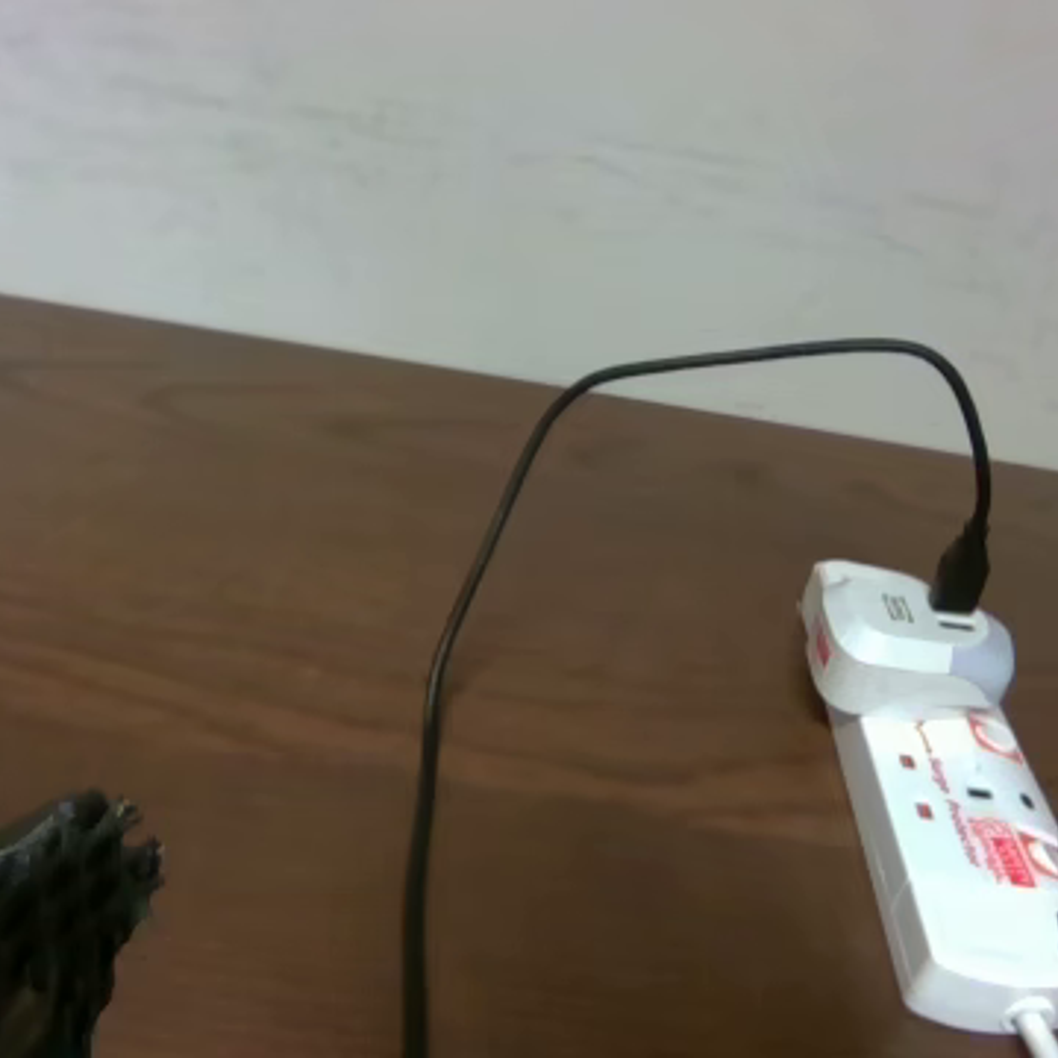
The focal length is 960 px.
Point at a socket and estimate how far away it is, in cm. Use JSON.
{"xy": [947, 833], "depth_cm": 29.8}
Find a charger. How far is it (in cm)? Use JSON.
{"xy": [454, 630], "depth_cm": 37.3}
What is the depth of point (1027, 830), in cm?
30.0
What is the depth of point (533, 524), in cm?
46.3
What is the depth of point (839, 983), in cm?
27.1
